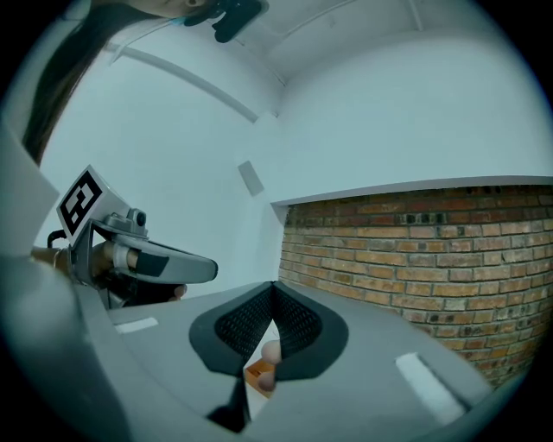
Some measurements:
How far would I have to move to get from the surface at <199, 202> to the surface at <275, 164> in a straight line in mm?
roughly 564 mm
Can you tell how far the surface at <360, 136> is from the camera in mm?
roughly 512 mm
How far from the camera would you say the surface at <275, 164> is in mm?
roughly 886 mm
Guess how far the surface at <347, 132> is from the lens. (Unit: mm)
roughly 565 mm
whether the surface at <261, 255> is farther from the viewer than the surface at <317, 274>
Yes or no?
yes
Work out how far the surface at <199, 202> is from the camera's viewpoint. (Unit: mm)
roughly 683 mm
